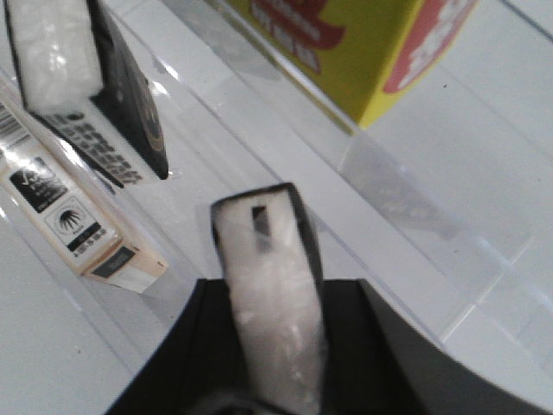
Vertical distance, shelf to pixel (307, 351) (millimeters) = 162
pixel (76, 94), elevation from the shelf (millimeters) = 149
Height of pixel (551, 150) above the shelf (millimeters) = 0
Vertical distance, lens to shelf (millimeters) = 261
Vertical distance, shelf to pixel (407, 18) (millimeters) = 194
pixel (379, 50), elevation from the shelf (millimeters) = 183
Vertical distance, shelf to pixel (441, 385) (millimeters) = 181
